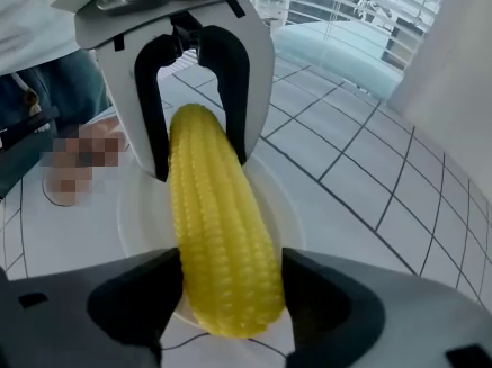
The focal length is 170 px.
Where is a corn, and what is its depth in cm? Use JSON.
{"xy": [230, 268], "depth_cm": 6.8}
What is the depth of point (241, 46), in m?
0.092
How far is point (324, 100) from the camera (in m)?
0.211
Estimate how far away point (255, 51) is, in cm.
9.5
